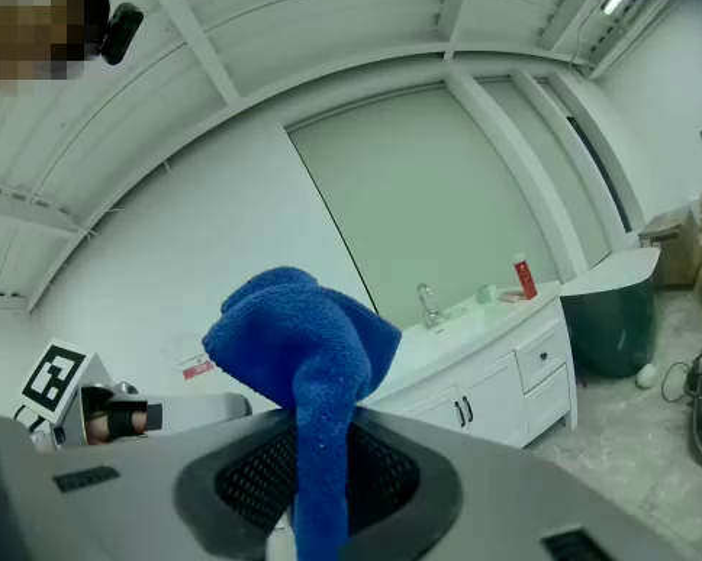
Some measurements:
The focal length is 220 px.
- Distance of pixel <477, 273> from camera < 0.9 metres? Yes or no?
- no
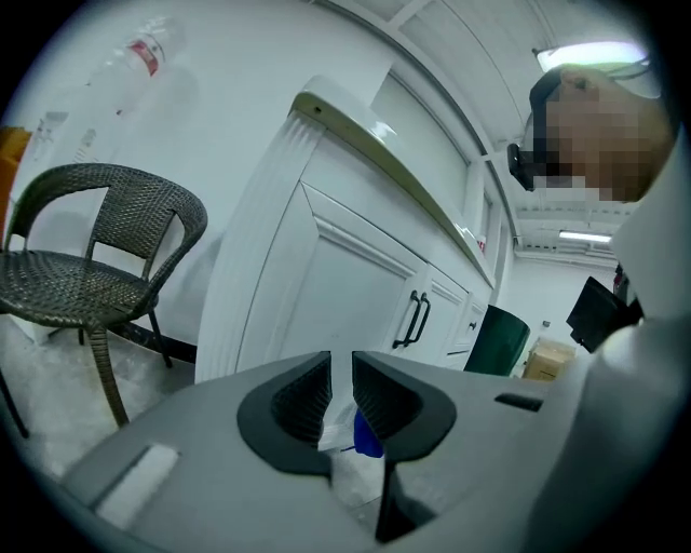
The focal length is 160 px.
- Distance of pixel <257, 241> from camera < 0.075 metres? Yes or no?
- no
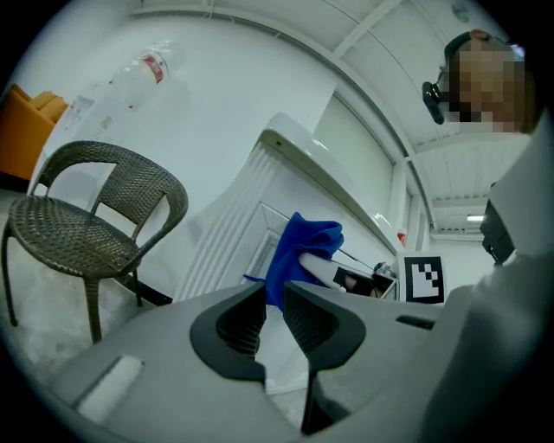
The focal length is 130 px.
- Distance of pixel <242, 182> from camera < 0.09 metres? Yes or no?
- no
